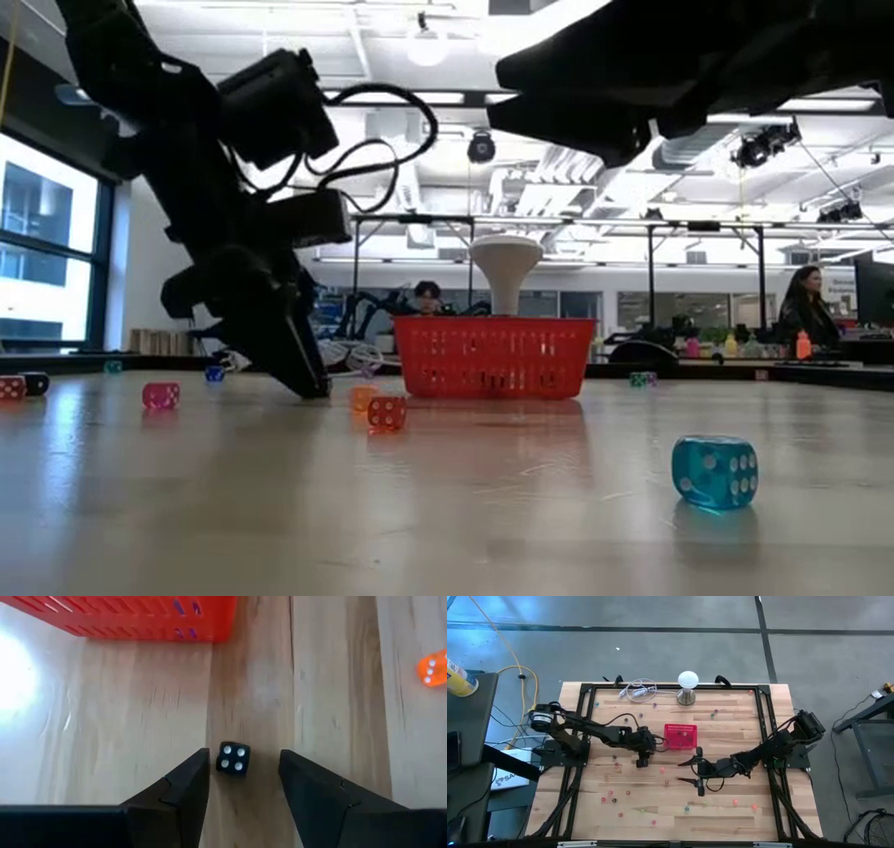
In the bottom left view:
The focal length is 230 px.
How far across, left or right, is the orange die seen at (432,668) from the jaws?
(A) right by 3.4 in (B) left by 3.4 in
(A) right by 3.4 in
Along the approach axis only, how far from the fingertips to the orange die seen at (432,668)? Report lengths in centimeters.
1.1 cm
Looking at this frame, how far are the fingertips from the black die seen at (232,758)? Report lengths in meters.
0.007 m
